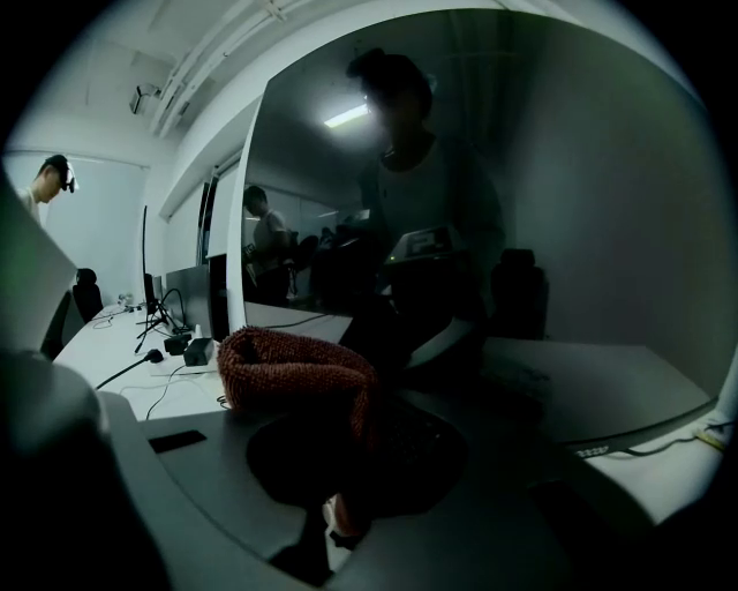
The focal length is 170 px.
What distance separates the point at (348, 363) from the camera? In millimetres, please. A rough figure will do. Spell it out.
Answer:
Eighty-nine millimetres
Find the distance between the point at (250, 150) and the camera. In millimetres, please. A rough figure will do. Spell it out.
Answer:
One hundred twenty-three millimetres
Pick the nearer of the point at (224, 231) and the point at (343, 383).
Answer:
The point at (343, 383)
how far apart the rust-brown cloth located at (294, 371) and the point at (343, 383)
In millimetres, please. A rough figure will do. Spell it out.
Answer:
Twenty-four millimetres
